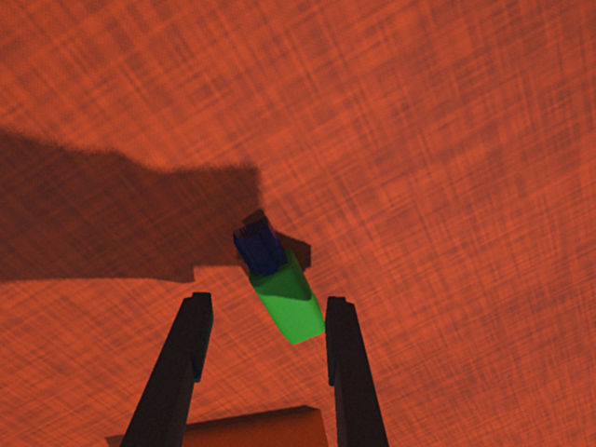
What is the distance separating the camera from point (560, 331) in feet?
0.591

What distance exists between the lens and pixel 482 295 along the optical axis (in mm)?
162

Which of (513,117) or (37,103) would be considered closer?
(37,103)

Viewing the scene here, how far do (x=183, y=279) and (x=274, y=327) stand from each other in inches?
1.55

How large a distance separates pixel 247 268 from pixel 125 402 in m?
0.079

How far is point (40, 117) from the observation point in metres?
0.105

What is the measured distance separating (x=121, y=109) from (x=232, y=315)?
7.8 centimetres

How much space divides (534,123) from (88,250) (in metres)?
0.143

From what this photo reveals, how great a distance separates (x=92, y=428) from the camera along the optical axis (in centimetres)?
16.7

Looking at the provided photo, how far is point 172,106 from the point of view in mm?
108

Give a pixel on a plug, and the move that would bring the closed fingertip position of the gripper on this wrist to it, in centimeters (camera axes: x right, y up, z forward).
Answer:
(279, 281), offset (0.3, 0.8, 0.3)

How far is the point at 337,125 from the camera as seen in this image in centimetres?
11.8

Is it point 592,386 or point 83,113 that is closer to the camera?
point 83,113

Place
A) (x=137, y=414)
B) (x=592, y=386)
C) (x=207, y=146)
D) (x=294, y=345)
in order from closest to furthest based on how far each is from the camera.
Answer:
(x=137, y=414)
(x=207, y=146)
(x=294, y=345)
(x=592, y=386)

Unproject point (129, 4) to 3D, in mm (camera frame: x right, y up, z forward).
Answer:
(-39, 51, 95)

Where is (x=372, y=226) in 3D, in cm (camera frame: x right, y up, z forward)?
(2.5, -0.1, 13.7)

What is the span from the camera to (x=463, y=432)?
8.27 inches

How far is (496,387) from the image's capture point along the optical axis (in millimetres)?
195
